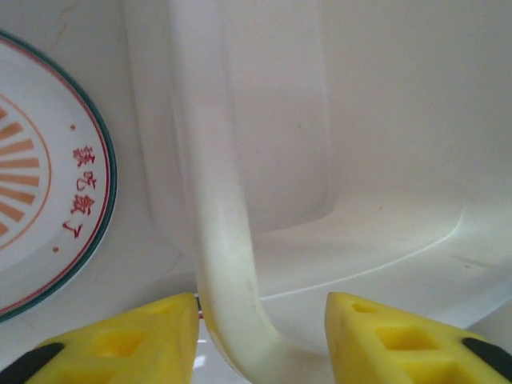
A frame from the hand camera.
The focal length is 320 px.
### Where's the green-rimmed plate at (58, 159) relative to the claw, left or right?
left

### How far ahead of your fingertips is the green-rimmed plate, counting only the way the gripper faces? No need to be exact.
roughly 13 centimetres

